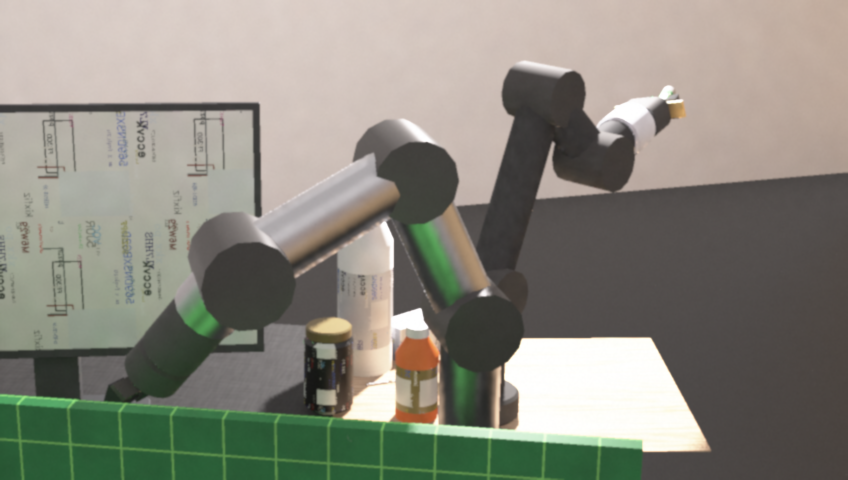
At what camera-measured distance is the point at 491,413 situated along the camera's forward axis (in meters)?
1.72

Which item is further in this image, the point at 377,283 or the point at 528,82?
the point at 377,283

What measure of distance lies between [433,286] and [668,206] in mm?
3578

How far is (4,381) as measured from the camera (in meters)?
1.99

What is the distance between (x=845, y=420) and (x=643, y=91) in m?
1.98

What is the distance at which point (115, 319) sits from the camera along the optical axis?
1811 mm

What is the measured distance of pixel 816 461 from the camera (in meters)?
3.27

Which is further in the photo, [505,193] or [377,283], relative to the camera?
[377,283]

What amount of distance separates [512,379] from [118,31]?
2.84 meters

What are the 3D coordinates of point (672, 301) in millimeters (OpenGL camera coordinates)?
(718, -178, -4228)

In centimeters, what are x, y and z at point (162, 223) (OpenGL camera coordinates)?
(-31.8, 2.0, -177.9)

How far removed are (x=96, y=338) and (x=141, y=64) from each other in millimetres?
2883

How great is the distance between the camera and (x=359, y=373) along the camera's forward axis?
202.4 centimetres

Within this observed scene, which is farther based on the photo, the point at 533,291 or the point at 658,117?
the point at 533,291

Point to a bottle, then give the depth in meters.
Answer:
(368, 299), 1.989 meters

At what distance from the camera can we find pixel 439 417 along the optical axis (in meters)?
1.74

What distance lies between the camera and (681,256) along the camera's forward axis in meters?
4.61

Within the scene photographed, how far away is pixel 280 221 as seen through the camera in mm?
1502
